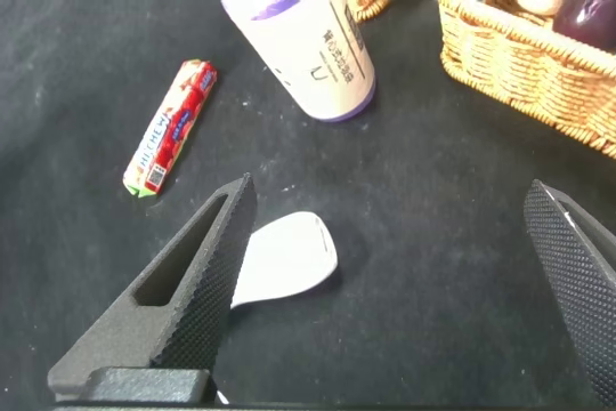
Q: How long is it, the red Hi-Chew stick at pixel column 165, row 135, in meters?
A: It's 0.132 m long.
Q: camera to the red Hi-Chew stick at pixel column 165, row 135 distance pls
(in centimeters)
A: Looks like 31.4 cm.
